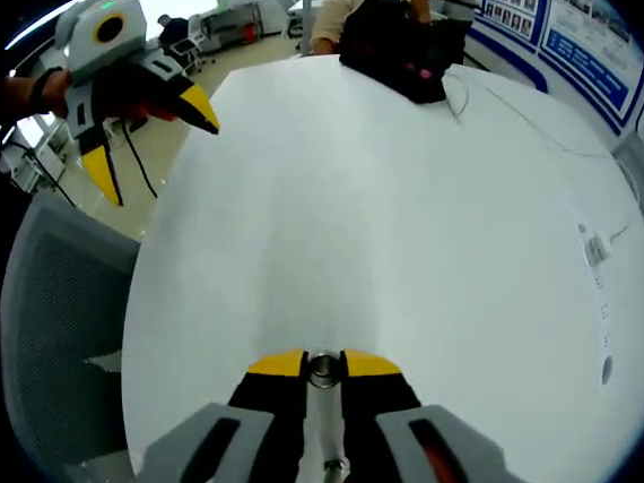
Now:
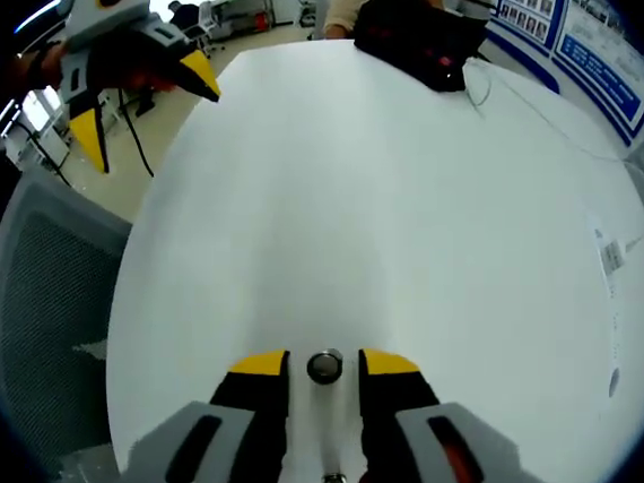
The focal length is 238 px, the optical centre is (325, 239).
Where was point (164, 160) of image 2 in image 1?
[168, 181]
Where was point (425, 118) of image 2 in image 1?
[409, 131]
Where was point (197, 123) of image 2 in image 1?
[196, 142]
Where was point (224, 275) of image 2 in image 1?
[233, 286]
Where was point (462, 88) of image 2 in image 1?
[443, 99]
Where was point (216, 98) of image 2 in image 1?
[216, 131]
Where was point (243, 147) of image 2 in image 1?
[242, 168]
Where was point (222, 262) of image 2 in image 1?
[230, 275]
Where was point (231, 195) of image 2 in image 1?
[234, 213]
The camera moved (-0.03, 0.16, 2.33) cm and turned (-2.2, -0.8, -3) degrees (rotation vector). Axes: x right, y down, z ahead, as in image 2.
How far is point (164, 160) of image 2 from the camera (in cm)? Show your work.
Match in image 1: (168, 181)
Lens distortion: too large to triangulate
Depth ~ 24.1 cm
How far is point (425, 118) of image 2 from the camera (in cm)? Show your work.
Match in image 1: (409, 131)
Lens distortion: too large to triangulate
Depth ~ 24.1 cm
